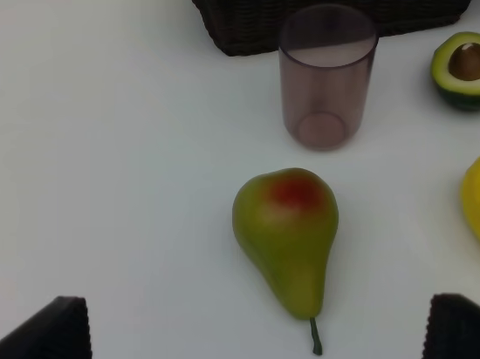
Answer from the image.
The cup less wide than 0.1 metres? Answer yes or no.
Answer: yes
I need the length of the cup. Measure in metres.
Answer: 0.110 metres
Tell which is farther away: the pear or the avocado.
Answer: the avocado
